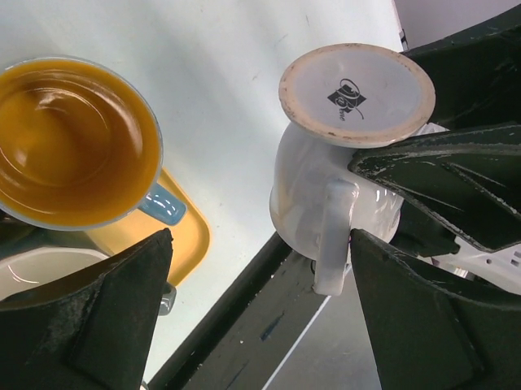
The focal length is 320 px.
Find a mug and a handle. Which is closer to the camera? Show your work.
Mug: pixel (82, 141), depth ≈ 24.7 cm
Handle: pixel (340, 191), depth ≈ 14.0 cm
Depths: 14.0 < 24.7
Answer: handle
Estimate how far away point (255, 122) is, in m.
0.353
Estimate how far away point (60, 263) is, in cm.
16.7
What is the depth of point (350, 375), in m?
0.583
